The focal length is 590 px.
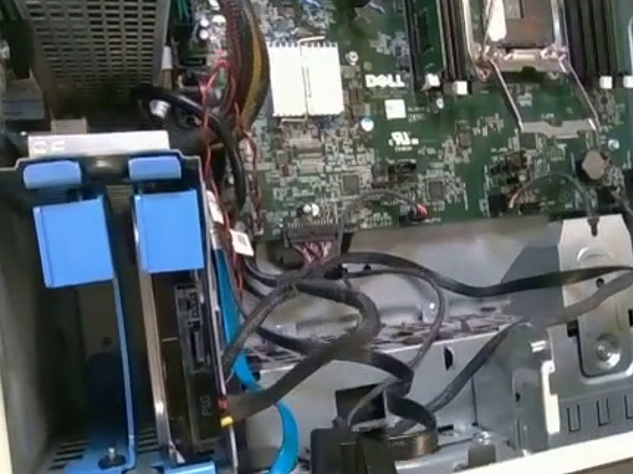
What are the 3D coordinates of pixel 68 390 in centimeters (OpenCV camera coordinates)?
(-13.2, 8.2, 30.2)

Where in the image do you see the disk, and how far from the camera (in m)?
(189, 356), 0.197 m

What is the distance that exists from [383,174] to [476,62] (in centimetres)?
10.2

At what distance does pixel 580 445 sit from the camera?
225 millimetres

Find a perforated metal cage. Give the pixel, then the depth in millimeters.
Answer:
(94, 16), 217 millimeters

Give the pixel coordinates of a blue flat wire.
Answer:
(287,437)

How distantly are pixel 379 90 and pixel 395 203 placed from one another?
72 millimetres

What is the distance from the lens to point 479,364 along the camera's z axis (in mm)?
270

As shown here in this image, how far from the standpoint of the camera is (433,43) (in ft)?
1.179

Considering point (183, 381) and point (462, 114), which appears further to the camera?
point (462, 114)

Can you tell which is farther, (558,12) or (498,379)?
(558,12)

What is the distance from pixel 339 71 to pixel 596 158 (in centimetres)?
19.7

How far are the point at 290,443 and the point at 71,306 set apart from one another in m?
0.174

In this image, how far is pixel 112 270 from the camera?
7.42 inches

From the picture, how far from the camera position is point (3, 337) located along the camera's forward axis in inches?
7.45

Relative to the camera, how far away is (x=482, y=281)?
1.306 ft

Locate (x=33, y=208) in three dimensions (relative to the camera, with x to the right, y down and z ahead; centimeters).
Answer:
(-8.9, -0.9, 18.1)

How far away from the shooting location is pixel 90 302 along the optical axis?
0.319m

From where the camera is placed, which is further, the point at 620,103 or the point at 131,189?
the point at 620,103

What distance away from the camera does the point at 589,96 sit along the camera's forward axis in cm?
42.4
